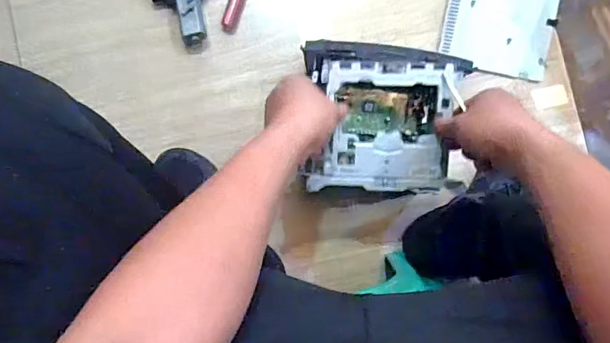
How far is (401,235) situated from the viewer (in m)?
0.698

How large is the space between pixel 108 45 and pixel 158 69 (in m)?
0.082

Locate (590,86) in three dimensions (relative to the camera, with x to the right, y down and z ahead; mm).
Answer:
(412, -124, 713)

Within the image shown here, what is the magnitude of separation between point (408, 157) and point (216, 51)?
1.163 ft

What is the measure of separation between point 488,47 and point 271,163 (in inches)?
18.81

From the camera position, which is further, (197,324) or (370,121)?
(370,121)

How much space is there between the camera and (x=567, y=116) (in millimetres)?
705

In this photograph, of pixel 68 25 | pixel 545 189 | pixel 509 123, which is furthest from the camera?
pixel 68 25

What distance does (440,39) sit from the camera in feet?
2.331

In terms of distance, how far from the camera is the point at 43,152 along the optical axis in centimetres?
31.3

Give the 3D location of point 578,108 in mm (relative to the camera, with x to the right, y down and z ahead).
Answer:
(396, -92, 714)

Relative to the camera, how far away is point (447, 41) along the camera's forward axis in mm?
710

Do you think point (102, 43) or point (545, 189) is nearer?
point (545, 189)

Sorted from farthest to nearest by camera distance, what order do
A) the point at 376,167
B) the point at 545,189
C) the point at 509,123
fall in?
the point at 376,167 → the point at 509,123 → the point at 545,189

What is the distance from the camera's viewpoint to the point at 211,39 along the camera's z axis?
0.709m

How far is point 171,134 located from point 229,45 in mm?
167

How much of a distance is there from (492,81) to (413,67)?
10.35 inches

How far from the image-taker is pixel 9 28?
77.0 cm

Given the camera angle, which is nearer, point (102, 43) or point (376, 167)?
point (376, 167)

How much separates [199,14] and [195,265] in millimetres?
507

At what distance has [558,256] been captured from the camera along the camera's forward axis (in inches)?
13.67

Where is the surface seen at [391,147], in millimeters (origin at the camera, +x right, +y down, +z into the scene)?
(95, -27, 531)

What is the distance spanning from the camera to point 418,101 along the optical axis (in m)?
0.683
